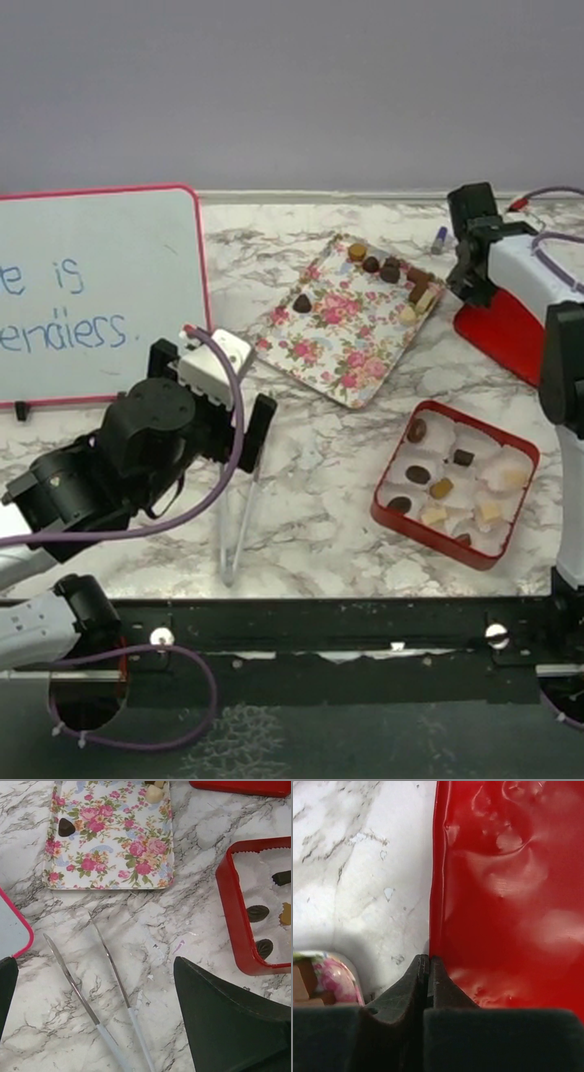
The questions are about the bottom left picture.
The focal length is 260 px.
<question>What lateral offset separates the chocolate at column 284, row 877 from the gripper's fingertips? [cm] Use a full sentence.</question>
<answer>Compared with the fingertips, the chocolate at column 284, row 877 sits off to the side by 27.1 cm right.</answer>
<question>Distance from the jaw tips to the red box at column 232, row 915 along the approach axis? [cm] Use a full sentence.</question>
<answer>The fingertips would draw level with the red box at column 232, row 915 after a forward move of 17.0 cm.</answer>
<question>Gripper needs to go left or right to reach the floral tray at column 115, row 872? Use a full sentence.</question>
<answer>For alignment with the floral tray at column 115, row 872, the direction of travel is right.</answer>
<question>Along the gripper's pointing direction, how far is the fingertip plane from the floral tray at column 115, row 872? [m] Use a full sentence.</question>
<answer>Only counting the approach direction, the floral tray at column 115, row 872 is forward of the fingertip plane by 0.270 m.</answer>
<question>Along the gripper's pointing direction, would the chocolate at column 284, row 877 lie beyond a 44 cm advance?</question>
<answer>nope</answer>
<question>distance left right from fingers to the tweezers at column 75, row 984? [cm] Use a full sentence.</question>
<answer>The off-center distance of the tweezers at column 75, row 984 from the gripper centerline is 3.6 cm left.</answer>
